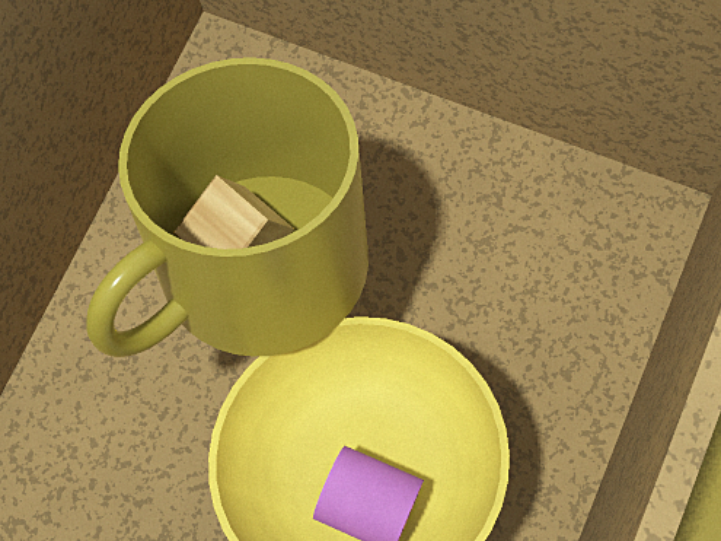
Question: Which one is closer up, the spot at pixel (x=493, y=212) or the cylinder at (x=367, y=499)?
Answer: The cylinder at (x=367, y=499).

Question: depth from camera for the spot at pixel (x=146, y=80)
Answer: 60.3 cm.

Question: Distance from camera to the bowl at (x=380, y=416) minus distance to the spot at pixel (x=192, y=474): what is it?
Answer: -7.5 cm.

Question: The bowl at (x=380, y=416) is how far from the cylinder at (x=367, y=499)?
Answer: 5.3 cm.

